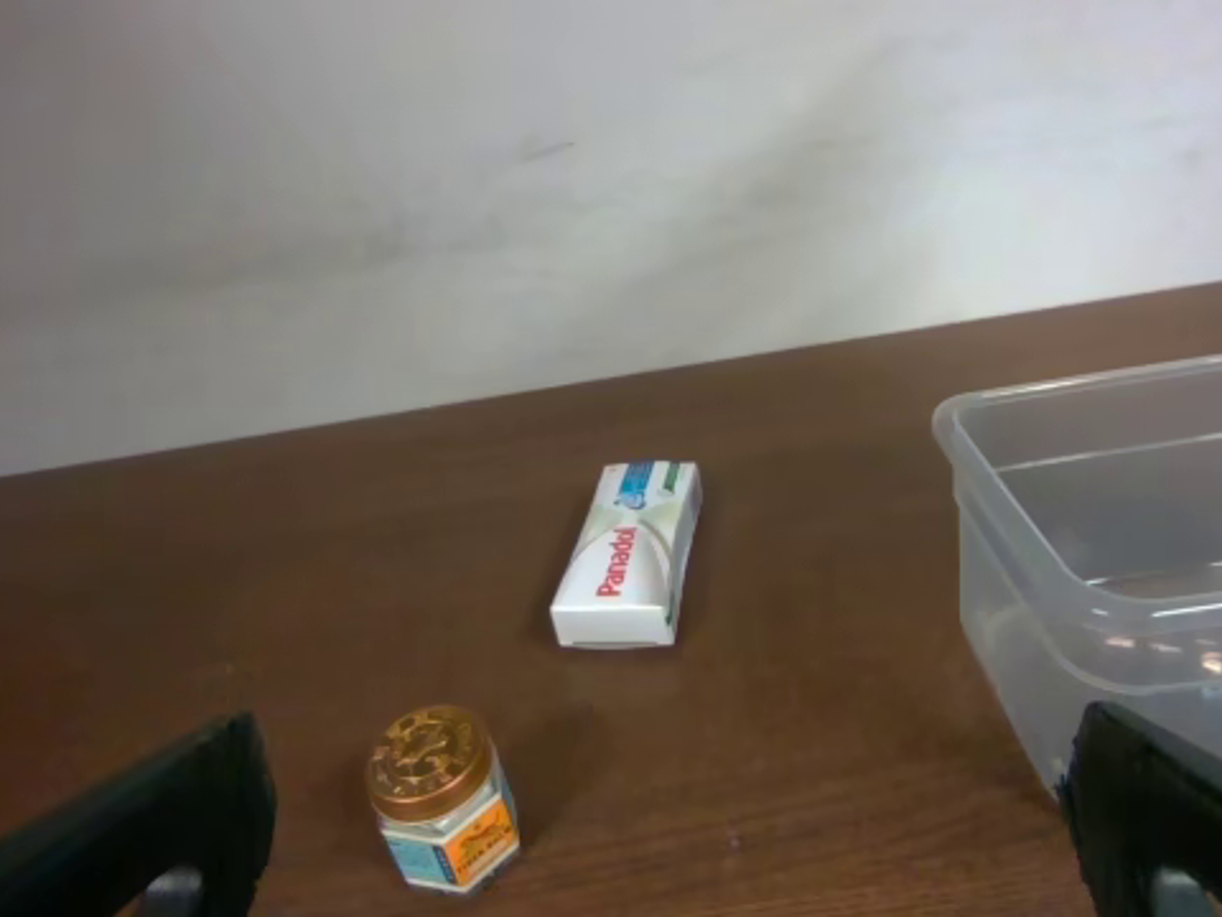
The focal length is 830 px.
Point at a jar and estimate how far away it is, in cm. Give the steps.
Location: (439, 793)
Edges: (381, 823), (503, 780)
Size in pixels = √((503 − 381)² + (823 − 780)²) = 129 px
Real size ≈ 3.8 cm
Depth = focal length × real size ÷ size in pixels = 830 × 3.8 ÷ 129 = 24.4 cm
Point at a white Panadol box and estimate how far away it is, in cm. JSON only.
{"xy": [614, 610], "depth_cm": 35.0}
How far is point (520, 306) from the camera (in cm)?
59.4
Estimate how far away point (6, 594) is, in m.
0.472
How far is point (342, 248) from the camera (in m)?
0.564
